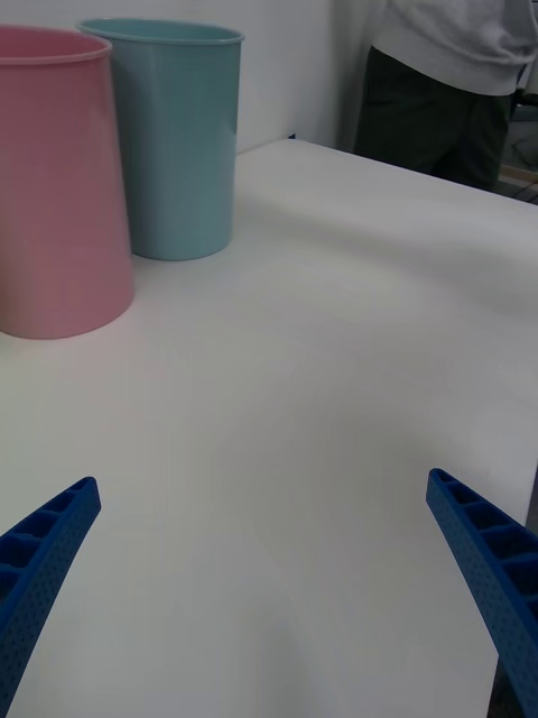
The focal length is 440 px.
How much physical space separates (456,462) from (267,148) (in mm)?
733

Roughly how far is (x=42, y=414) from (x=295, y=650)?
0.758 feet

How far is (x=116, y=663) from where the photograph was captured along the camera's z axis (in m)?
0.223

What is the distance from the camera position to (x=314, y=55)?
2.915ft

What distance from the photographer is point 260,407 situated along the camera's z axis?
35.8cm

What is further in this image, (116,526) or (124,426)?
(124,426)

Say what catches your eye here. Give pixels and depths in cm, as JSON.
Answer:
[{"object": "person", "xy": [450, 79], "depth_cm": 92.8}]

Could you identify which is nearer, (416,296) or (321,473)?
(321,473)

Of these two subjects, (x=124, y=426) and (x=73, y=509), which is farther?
(x=124, y=426)

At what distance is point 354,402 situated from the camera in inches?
14.90

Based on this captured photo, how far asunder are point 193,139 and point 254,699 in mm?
434

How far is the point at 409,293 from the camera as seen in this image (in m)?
0.519

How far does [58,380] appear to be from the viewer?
34.7 centimetres

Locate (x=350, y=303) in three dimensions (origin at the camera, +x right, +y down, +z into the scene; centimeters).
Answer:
(9.1, -6.4, 48.4)

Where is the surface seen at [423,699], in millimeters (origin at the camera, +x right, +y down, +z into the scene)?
(85, 184, 237)

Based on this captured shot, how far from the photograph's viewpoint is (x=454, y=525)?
13.5cm

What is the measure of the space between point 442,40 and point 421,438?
89.9 centimetres

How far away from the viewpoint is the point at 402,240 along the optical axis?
623 mm
